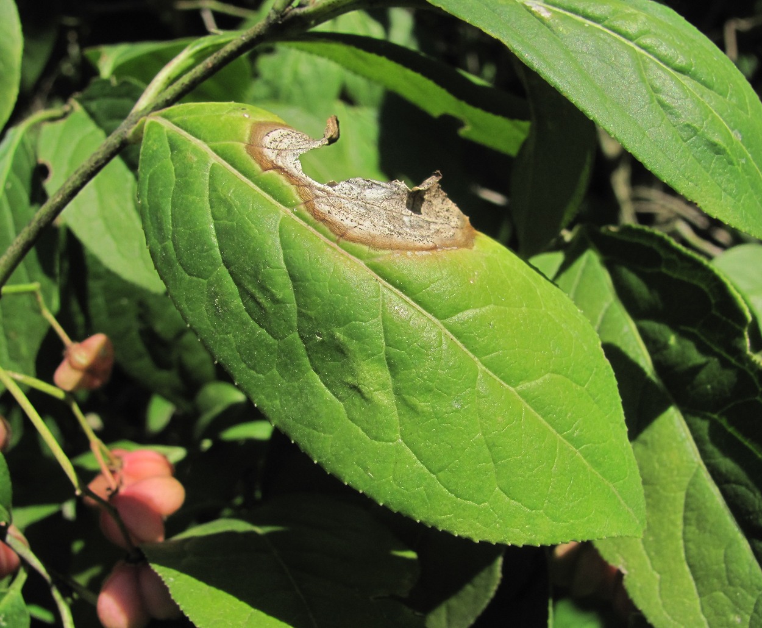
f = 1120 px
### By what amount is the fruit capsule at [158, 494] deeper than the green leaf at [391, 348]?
Approx. 4.2 cm.

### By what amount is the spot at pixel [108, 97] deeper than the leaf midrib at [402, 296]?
Approx. 6.5 cm.

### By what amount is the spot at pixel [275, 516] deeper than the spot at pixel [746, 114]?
Approx. 3.1 cm.

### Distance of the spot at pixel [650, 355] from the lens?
Approx. 17.3 cm.

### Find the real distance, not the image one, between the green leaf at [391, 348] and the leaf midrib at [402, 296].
Approx. 0.6 cm.

